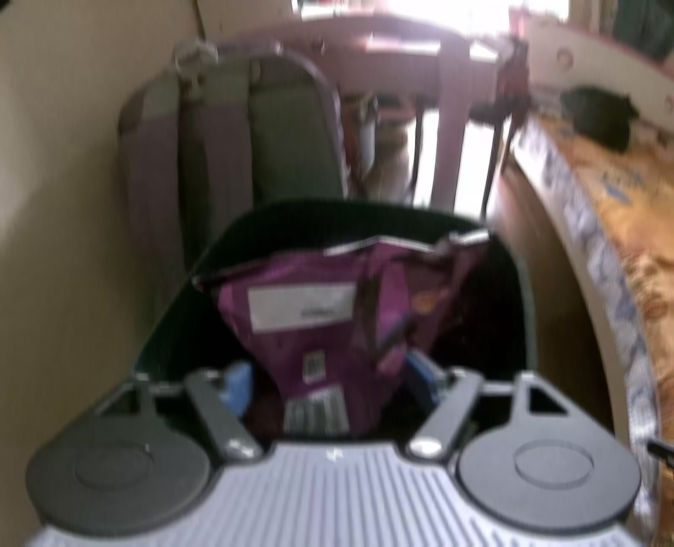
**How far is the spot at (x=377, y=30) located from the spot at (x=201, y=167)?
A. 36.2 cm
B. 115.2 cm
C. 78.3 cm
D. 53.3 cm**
A

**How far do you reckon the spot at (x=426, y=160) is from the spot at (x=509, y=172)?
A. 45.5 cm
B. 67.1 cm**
A

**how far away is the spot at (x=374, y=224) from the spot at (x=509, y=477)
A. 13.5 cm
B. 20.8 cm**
B

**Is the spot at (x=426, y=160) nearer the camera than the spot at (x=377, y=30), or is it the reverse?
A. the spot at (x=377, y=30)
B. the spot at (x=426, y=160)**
A

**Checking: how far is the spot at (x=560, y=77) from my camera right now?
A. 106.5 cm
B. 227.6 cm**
A

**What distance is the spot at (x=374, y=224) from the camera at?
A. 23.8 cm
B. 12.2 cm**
A

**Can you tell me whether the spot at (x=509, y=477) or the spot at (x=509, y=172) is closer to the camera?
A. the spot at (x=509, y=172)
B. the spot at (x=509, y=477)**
B

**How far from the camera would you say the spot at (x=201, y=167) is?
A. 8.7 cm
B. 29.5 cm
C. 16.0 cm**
B

